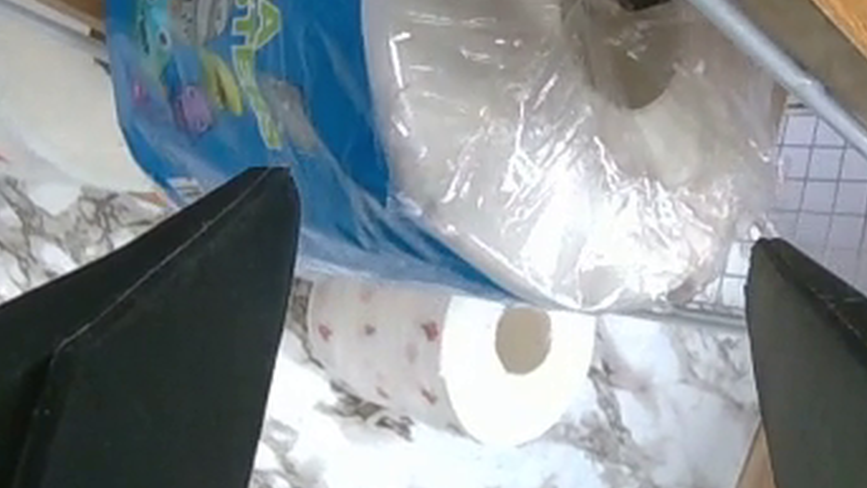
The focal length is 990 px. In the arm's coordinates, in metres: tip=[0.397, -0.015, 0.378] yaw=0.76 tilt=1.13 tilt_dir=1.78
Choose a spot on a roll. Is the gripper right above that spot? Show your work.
Roll: pixel (481, 367)
Spot straight below the gripper: (449, 255)
Offset right in the picture ≈ 0.224 m
Offset up in the picture ≈ -0.092 m
Picture right, in the arm's axes = (cos(yaw), sin(yaw)) = (cos(0.76), sin(0.76)) = (0.725, 0.689)
Picture up, in the arm's axes = (-sin(yaw), cos(yaw)) = (-0.689, 0.725)
Move = offset right * picture right + offset up * picture up = 0.224 * (0.725, 0.689) + (-0.092) * (-0.689, 0.725) = (0.226, 0.088) m
Target = tip + move = (0.397, -0.015) + (0.226, 0.088) = (0.623, 0.073) m
Length of the move = sqrt(0.226^2 + 0.088^2) = 0.243 m
Lined up (within 0.02 m)? 0.243 >= 0.02, so no
